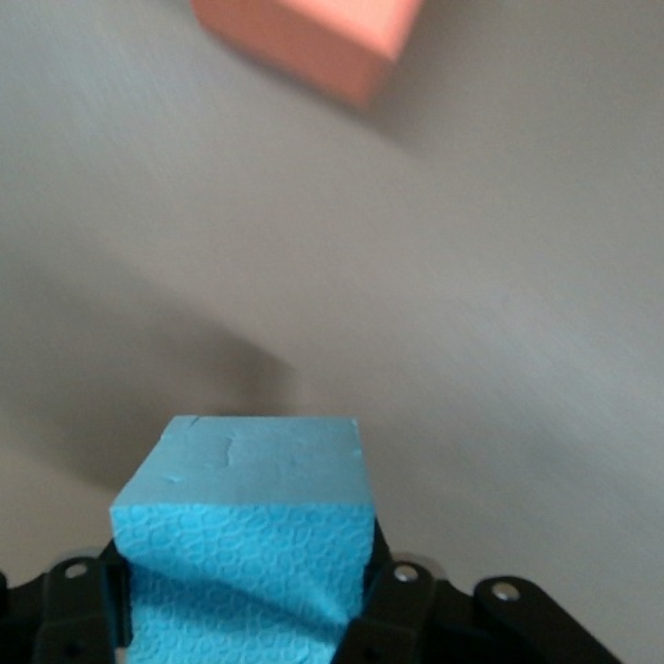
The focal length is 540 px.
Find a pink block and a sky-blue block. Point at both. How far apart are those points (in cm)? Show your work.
Pink block: pixel (336, 44), depth ≈ 15.0 cm
Sky-blue block: pixel (245, 518), depth ≈ 11.5 cm
Gap in the image plane ≈ 12.3 cm
Depth gap = 15.0 − 11.5 = 3.5 cm
Distance = √(gap in the image plane² + depth gap²) = √(12.3² + 3.5²) = 12.8 cm
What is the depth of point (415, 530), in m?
0.227
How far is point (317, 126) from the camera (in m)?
0.194
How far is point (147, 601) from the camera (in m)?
0.120
